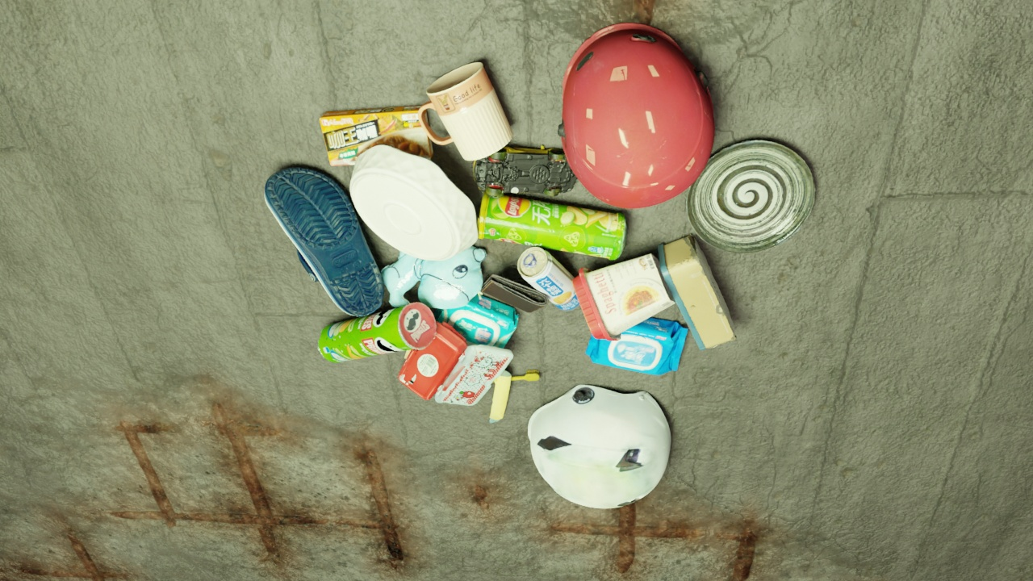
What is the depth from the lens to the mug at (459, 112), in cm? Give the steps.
Edge pixels: (446, 73), (484, 157)
Real span parallel to the image plane ≈ 12.7 cm
Span in the image = √((484 − 446)² + (157 − 73)²) = 92 px
Focal length ≈ 740 px
Depth = focal length × real span / span in the image = 740 × 12.7 / 92 = 102.2 cm
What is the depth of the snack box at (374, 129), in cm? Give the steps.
Edge pixels: (324, 139), (426, 132)
Real span parallel to the image plane ≈ 14.7 cm
Span in the image = √((426 − 324)² + (139 − 132)²) = 102 px
Depth = focal length × real span / span in the image = 740 × 14.7 / 102 = 106.6 cm
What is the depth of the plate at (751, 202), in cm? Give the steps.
Edge pixels: (688, 195), (815, 195)
Real span parallel to the image plane ≈ 18.4 cm
Span in the image = 815 − 688 = 127 px
Depth = focal length × real span / span in the image = 740 × 18.4 / 127 = 107.2 cm
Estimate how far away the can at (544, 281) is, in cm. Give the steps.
Edge pixels: (520, 254), (578, 304)
Real span parallel to the image plane ≈ 11.6 cm
Span in the image = √((578 − 520)² + (304 − 254)²) = 77 px
Depth = focal length × real span / span in the image = 740 × 11.6 / 77 = 111.5 cm
